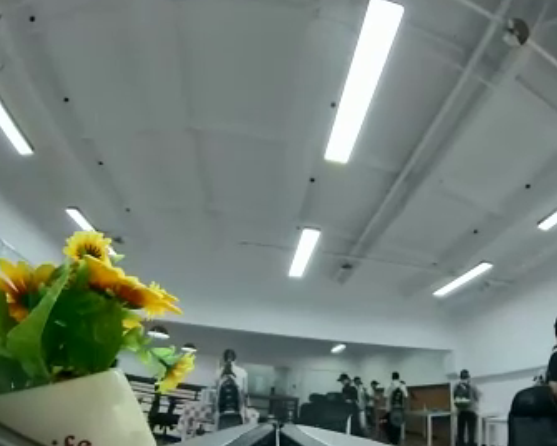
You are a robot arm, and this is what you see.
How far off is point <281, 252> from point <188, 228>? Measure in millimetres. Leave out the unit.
1759
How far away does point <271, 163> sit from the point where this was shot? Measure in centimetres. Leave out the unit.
324.1
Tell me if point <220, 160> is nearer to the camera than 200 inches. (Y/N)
Y
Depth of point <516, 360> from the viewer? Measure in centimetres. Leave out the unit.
284.5
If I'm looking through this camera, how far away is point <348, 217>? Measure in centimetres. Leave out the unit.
383.2
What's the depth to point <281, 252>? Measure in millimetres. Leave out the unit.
4740
